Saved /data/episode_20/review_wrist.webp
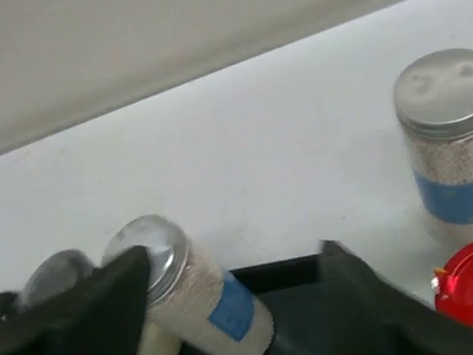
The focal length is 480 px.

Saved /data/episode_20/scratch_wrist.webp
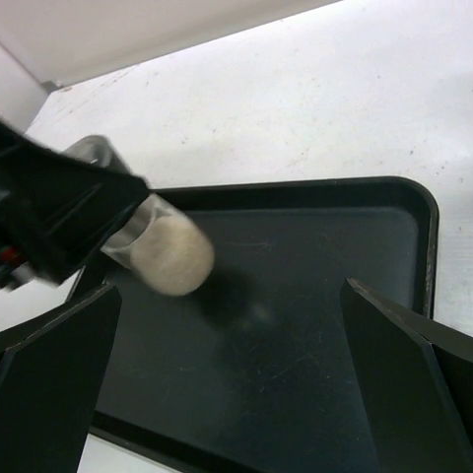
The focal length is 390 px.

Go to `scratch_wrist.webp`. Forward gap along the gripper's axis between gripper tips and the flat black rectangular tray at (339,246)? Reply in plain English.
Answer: That'd be 0.120m.
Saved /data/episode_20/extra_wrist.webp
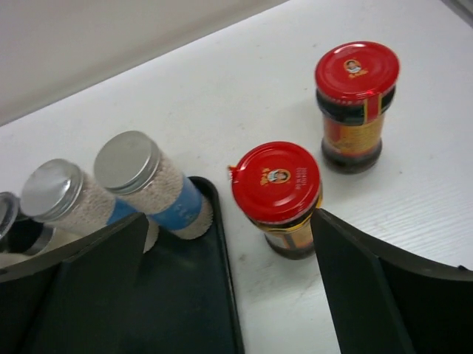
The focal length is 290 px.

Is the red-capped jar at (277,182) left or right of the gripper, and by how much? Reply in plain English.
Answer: Maybe 0.034m right.
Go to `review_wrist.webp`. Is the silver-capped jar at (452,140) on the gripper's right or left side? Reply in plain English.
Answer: Pretty sure it's right.
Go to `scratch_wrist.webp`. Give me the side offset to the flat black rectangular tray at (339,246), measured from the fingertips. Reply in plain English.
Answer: Close to 0.086m right.
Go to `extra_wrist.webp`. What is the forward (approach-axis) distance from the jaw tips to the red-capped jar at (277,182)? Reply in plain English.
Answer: Roughly 0.051m ahead of the tips.
